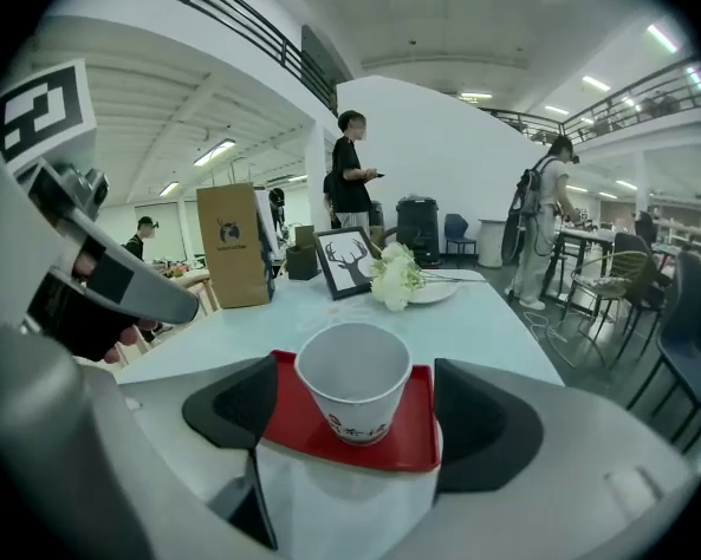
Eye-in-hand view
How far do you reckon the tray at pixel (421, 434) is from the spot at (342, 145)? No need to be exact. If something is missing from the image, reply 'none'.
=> 172 cm
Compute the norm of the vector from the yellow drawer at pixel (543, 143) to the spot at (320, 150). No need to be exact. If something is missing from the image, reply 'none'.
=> none
